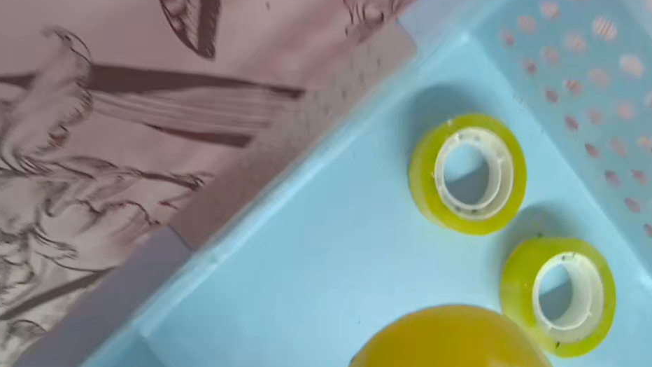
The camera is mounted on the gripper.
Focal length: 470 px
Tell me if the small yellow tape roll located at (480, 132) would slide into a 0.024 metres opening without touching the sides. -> No
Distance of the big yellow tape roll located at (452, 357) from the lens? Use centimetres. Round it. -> 9
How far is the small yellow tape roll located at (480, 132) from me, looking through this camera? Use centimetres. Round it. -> 20
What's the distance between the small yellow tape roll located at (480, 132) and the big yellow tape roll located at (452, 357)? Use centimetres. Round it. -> 13
